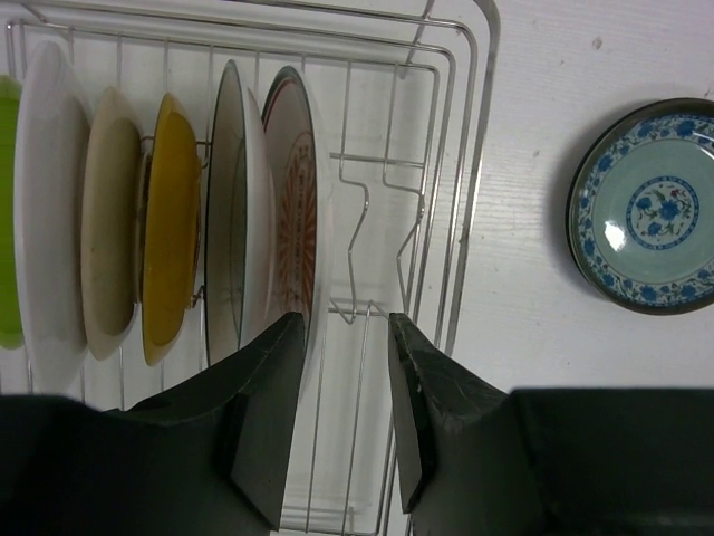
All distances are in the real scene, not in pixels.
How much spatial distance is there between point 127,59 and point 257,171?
8.47 inches

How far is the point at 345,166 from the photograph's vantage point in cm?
31.7

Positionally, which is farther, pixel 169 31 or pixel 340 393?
pixel 340 393

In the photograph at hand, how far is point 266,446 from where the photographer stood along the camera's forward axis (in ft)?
0.300

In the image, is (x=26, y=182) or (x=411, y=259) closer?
(x=26, y=182)

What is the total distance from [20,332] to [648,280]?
15.65 inches

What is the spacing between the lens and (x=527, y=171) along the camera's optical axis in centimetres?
31.9

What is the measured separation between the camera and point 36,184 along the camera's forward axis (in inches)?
6.32

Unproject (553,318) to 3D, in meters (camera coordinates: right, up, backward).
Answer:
(0.157, -0.042, -0.340)

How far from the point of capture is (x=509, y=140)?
31.5 centimetres

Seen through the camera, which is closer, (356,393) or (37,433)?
(37,433)

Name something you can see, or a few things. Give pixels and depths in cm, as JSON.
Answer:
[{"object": "teal-blue plate", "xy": [647, 207], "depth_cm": 31.4}, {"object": "dish rack", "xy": [474, 168], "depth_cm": 31.9}]

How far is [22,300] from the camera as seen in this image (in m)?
0.158

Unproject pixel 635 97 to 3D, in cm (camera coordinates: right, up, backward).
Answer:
(20.0, 11.9, -30.8)

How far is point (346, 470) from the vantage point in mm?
366

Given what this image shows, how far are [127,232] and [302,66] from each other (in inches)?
6.93

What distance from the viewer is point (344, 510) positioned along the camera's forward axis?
0.374 metres

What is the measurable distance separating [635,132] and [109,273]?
1.100 feet
